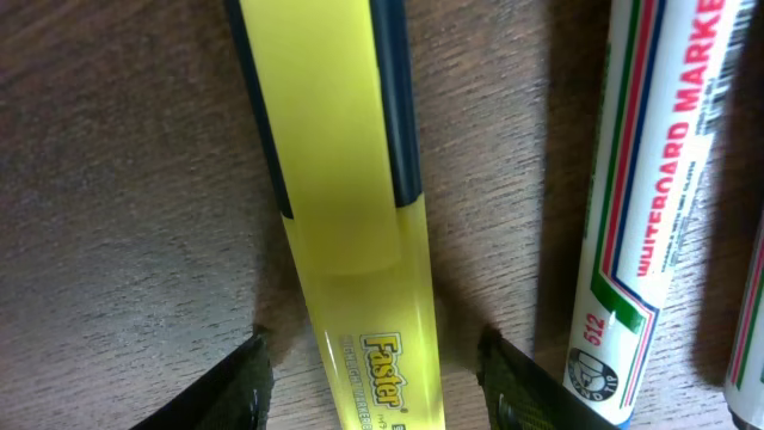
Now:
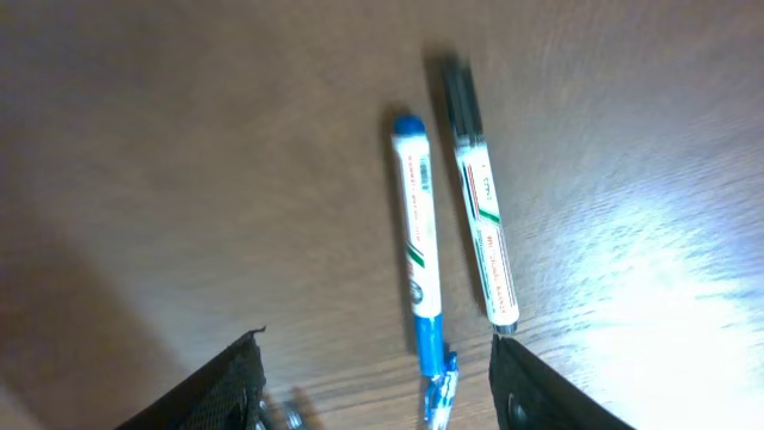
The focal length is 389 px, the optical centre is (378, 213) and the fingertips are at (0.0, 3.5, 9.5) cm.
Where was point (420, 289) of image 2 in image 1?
[611, 374]
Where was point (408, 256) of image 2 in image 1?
[591, 299]
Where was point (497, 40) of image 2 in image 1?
out of view
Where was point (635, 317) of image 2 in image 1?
out of view
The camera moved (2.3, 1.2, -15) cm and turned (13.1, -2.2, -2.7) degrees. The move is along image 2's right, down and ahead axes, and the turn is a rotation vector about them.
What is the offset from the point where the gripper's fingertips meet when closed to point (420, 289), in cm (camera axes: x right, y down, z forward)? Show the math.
In image 1: (611, 374)
Lens distortion: small
Without the rotation = (611, 374) rotated by (-13.1, 2.2, 2.7) degrees = (656, 512)
Disparity in x = 656 - 420 = 236 px
Pixels from centre = 656 - 378 = 278 px
Depth = (focal length · move right - pixels from centre · move ahead) / disparity = (389 · 2.3 - 278 · (-15)) / 236 = (894.7 - (-4170)) / 236 = 5064.7 / 236 = 21.5 cm
Right of the camera = (x - centre x) · depth / focal length = (420 - 378) · 21.5 / 389 = 2.3 cm
Down from the camera = (y - centre y) · depth / focal length = (289 - 213) · 21.5 / 389 = 4.2 cm
Offset = (right, down, depth) - fingertips = (2.3, 4.2, 21.5) - (0.0, 3.5, 9.5) = (2.3, 0.7, 12.0) cm
Is that point where the fingertips would close? no
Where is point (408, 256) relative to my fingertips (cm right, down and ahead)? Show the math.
In image 1: (591, 299)
Lens distortion: small
Without the rotation = (591, 299) rotated by (-13.1, 2.2, 2.7) degrees = (624, 414)
Disparity in x = 624 - 408 = 216 px
Pixels from centre = 624 - 378 = 246 px
Depth = (focal length · move right - pixels from centre · move ahead) / disparity = (389 · 2.3 - 246 · (-15)) / 216 = (894.7 - (-3690)) / 216 = 4584.7 / 216 = 21.2 cm
Right of the camera = (x - centre x) · depth / focal length = (408 - 378) · 21.2 / 389 = 1.6 cm
Down from the camera = (y - centre y) · depth / focal length = (256 - 213) · 21.2 / 389 = 2.3 cm
Offset = (right, down, depth) - fingertips = (1.6, 2.3, 21.2) - (0.0, 3.5, 9.5) = (1.6, -1.2, 11.7) cm
Is that point where the fingertips would close? no
